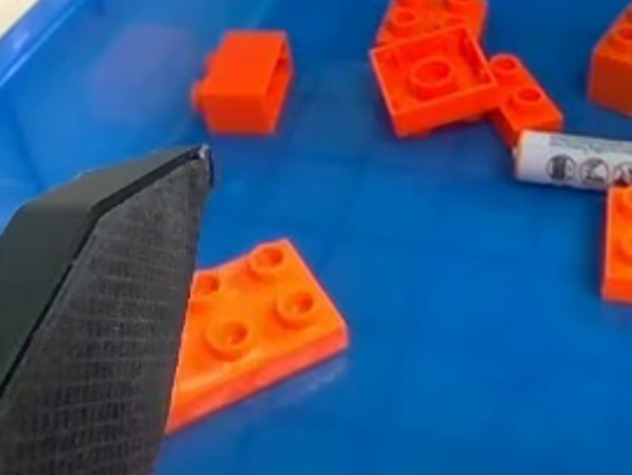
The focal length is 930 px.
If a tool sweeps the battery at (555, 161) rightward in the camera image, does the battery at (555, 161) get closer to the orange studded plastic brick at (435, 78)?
No

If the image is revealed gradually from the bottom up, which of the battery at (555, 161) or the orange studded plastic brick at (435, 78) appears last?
The orange studded plastic brick

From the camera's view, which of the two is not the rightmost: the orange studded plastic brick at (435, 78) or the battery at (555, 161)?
The orange studded plastic brick

